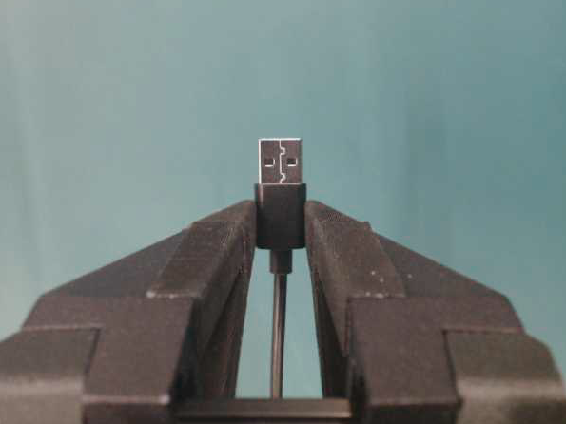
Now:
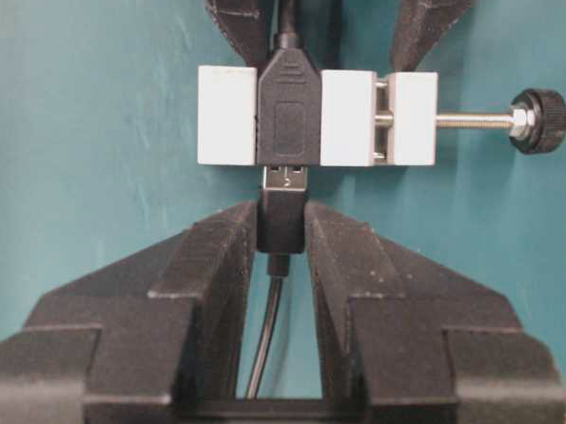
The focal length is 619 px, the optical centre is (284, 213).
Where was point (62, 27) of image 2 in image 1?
out of view
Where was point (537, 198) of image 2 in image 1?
out of view
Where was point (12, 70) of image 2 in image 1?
out of view
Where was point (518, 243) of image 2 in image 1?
out of view
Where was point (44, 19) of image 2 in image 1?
out of view
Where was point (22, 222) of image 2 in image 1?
out of view
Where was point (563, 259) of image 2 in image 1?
out of view
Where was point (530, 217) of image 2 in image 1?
out of view
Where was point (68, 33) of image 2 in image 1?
out of view
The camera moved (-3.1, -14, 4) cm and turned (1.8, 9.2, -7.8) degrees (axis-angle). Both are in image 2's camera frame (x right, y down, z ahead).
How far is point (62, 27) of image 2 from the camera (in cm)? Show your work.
In image 1: out of view, so can't triangulate
Depth by eye ≈ 20.3 cm
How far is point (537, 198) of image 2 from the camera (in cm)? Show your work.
In image 1: out of view, so can't triangulate
Depth by eye ≈ 23.5 cm
